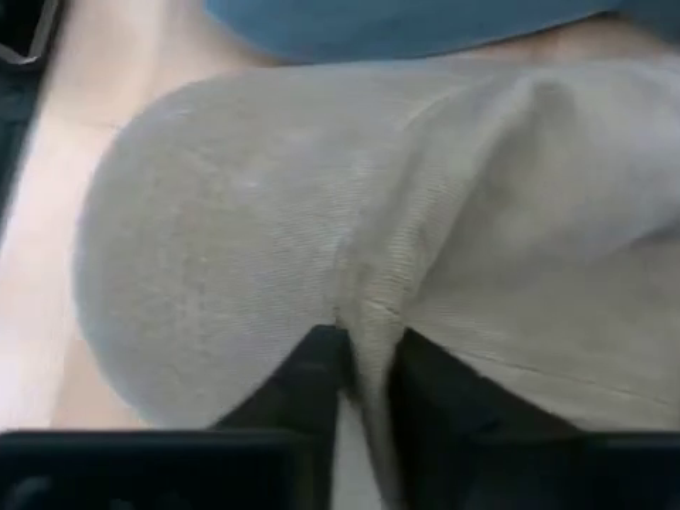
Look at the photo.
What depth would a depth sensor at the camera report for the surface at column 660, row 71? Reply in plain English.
The estimated depth of the surface at column 660, row 71 from the camera is 13.1 centimeters.
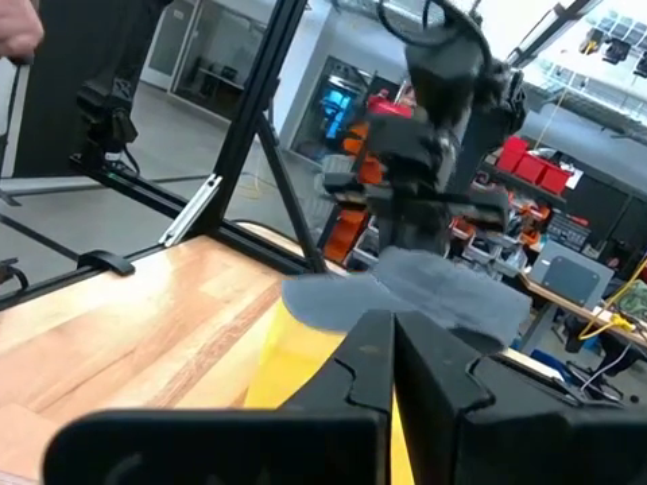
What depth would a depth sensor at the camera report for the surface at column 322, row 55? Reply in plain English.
The estimated depth of the surface at column 322, row 55 from the camera is 444.1 centimeters.
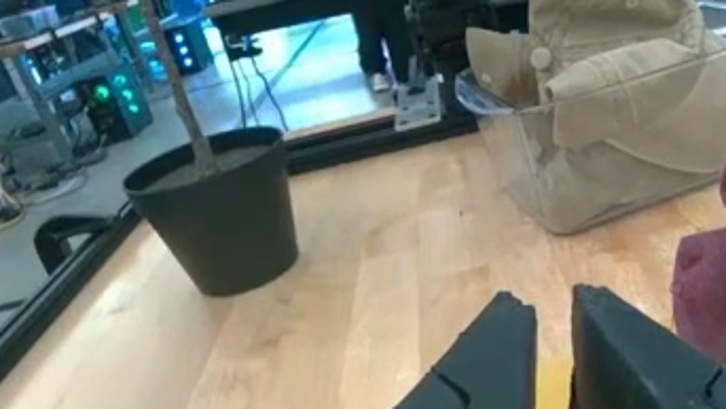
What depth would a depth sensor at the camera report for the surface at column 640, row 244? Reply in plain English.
The estimated depth of the surface at column 640, row 244 from the camera is 43.8 centimeters.
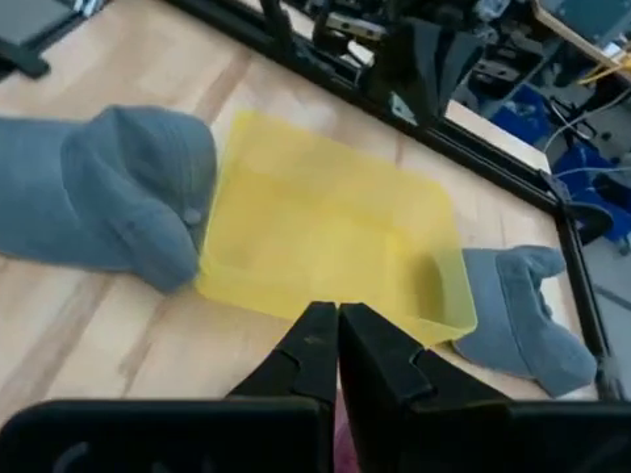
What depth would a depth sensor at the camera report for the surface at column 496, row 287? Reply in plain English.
The estimated depth of the surface at column 496, row 287 from the camera is 45.4 centimeters.
